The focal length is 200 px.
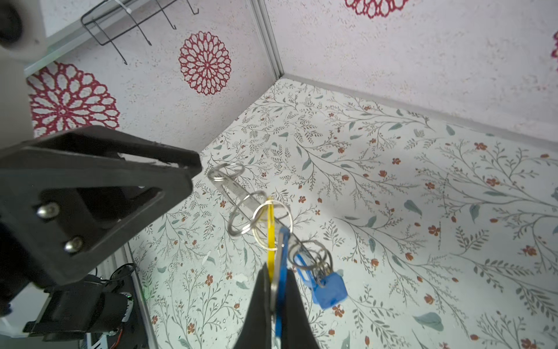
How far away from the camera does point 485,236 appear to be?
0.30 meters

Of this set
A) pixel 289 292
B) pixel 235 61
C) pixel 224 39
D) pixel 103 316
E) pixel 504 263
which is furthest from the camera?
pixel 235 61

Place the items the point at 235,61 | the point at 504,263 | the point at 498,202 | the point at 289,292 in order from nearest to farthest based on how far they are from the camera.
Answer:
the point at 289,292 → the point at 504,263 → the point at 498,202 → the point at 235,61

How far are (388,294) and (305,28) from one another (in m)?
0.64

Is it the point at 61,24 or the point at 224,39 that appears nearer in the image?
the point at 61,24

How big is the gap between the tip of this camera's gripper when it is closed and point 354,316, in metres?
0.28

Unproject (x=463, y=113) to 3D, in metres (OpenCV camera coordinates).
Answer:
(0.412, -0.116, 0.430)

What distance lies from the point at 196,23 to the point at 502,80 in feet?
2.36

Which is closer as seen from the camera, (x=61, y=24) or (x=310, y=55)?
(x=61, y=24)

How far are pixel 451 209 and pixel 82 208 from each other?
46.6cm

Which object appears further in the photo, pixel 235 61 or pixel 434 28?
pixel 235 61

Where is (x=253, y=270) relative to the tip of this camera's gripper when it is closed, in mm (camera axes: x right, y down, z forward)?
(-46, 135, 290)

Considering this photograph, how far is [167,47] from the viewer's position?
54.0cm

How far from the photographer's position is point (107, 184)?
0.10 metres

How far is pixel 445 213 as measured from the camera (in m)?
0.33

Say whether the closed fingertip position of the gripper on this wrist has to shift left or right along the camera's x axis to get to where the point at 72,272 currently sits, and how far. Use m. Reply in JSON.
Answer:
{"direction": "left", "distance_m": 0.103}

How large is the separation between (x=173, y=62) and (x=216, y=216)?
0.43 meters

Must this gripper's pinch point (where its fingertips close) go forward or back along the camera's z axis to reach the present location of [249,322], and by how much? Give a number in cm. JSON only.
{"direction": "back", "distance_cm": 3.0}

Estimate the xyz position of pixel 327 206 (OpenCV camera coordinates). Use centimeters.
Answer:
(10.5, 7.2, 40.8)

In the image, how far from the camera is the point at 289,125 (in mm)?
584

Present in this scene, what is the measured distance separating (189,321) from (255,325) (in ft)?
1.36

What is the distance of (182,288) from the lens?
0.41m

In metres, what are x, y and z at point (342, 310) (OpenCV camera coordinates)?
(0.102, 0.207, 0.306)

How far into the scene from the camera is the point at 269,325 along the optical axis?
2.52 inches

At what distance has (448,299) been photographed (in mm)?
274

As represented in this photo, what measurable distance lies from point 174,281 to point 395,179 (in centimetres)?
50.9

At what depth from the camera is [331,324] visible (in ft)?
0.99
